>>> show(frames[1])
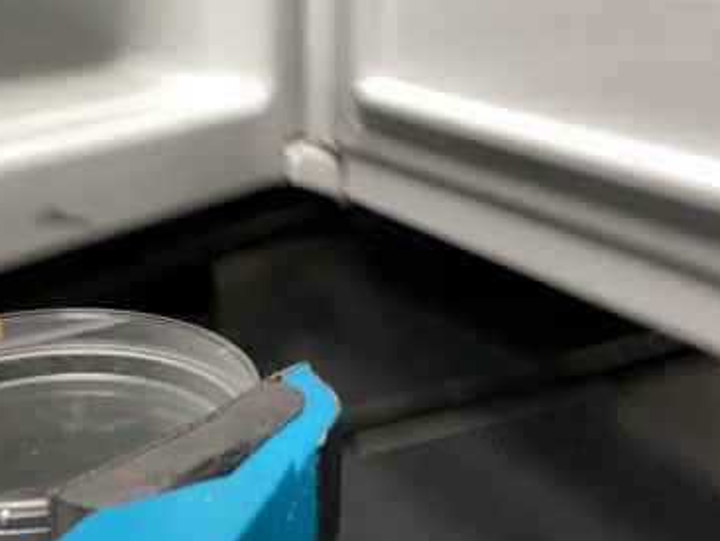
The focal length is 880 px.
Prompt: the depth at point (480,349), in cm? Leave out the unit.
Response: 30.5

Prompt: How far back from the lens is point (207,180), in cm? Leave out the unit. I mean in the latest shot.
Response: 33.2

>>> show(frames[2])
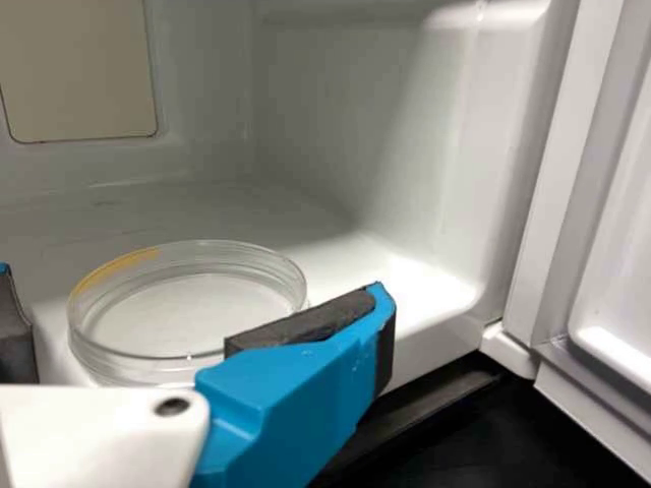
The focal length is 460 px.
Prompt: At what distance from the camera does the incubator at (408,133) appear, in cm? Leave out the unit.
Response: 24.7

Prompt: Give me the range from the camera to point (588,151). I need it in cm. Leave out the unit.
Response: 17.7

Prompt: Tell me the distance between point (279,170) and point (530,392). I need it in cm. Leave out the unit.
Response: 24.2

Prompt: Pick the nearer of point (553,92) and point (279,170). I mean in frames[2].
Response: point (553,92)

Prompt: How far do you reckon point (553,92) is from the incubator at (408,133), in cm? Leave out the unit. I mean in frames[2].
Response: 7.6

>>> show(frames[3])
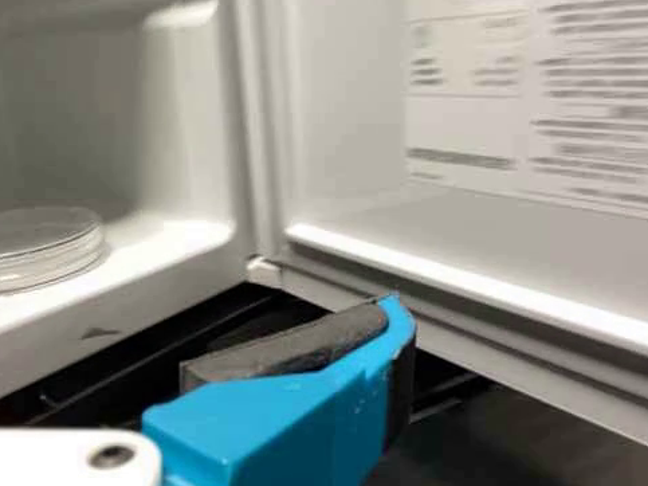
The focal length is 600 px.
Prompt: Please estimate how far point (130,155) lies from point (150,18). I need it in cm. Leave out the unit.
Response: 9.7

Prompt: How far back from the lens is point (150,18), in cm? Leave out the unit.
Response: 35.7

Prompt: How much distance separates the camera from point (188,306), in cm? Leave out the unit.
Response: 35.4

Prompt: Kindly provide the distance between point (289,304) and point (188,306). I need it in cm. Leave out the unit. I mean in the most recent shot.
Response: 6.9

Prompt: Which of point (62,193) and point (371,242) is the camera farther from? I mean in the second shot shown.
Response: point (62,193)

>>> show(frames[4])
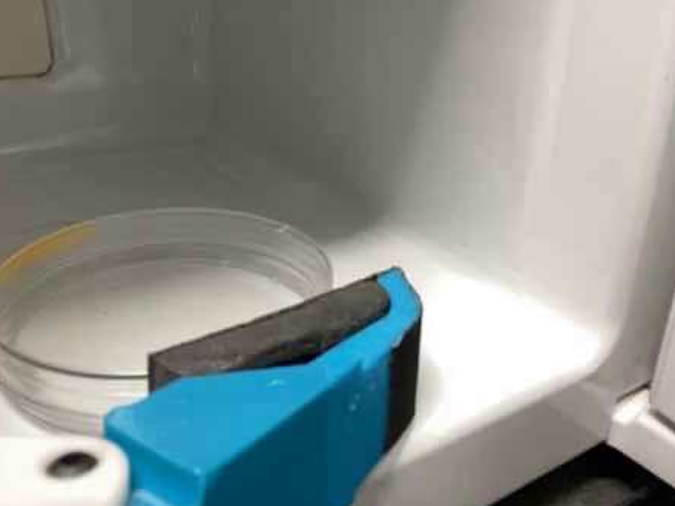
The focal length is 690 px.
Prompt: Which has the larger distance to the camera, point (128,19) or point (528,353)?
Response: point (128,19)

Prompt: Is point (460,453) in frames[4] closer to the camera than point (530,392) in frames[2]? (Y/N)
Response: Y

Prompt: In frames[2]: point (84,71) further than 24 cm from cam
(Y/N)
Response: Y

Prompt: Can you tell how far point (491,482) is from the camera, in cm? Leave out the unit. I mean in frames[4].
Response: 18.6

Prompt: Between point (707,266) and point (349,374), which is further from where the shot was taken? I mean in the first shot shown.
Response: point (349,374)

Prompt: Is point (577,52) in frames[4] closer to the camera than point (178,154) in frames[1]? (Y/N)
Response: Y

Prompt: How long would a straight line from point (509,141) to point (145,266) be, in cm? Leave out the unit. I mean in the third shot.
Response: 20.4

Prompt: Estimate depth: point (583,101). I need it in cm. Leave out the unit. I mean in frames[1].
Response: 24.4

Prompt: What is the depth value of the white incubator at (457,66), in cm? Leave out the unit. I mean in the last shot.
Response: 21.3

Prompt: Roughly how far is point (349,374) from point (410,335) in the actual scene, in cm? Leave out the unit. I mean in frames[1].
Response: 3.5

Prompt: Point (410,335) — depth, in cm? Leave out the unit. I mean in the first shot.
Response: 31.5

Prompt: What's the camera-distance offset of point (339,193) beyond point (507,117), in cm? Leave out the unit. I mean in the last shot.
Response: 8.8

